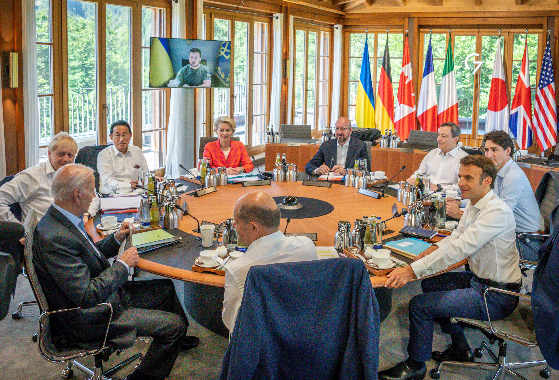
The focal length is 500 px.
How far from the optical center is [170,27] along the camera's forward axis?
694cm

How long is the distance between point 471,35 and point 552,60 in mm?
1492

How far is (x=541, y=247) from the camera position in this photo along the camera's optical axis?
235cm

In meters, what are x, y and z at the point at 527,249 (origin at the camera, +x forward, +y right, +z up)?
(3.41, 1.68, -0.40)

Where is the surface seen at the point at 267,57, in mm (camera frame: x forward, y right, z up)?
(8789, -211, 2312)

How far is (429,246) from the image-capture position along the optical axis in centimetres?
285

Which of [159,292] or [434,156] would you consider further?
[434,156]

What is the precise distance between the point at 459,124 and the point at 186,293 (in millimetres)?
7629

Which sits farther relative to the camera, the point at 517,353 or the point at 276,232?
the point at 517,353

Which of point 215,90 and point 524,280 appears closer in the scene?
point 524,280

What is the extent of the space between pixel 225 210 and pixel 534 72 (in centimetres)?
796

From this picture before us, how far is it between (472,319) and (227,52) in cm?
544

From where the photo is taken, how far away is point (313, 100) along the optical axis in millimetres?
9906

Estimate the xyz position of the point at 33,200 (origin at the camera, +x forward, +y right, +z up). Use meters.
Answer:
(3.61, -1.77, -0.08)

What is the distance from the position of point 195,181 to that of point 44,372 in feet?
6.94

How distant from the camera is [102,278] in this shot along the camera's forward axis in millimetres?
2275

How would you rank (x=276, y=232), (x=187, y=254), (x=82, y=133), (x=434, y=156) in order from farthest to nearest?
1. (x=82, y=133)
2. (x=434, y=156)
3. (x=187, y=254)
4. (x=276, y=232)

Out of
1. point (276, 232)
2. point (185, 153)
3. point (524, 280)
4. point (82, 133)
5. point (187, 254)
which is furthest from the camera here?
point (185, 153)

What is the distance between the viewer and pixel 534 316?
234 cm

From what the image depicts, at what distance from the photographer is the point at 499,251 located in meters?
2.67

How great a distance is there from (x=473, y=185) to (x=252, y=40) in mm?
6278

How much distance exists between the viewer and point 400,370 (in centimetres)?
274

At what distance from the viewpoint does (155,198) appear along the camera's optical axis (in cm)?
332
